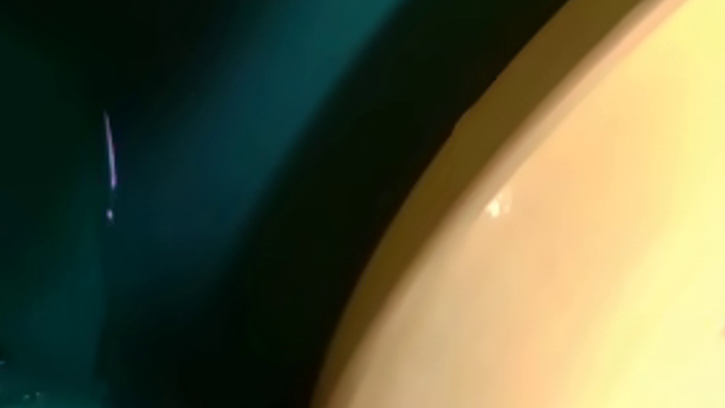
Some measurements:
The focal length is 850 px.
<question>What is the depth value of pixel (x=572, y=222) (cm)? Round it.</question>
<answer>8 cm</answer>
<question>At what distance from the camera does pixel (x=71, y=113) appear (cm)? Round it.</question>
<answer>7 cm</answer>
<question>I'd like to know the distance between pixel (x=417, y=232) and pixel (x=346, y=281). Report lengths in cm. Round it.</question>
<answer>1 cm</answer>
<question>depth of pixel (x=346, y=281)
Report lengths in cm. Round it.</question>
<answer>9 cm</answer>
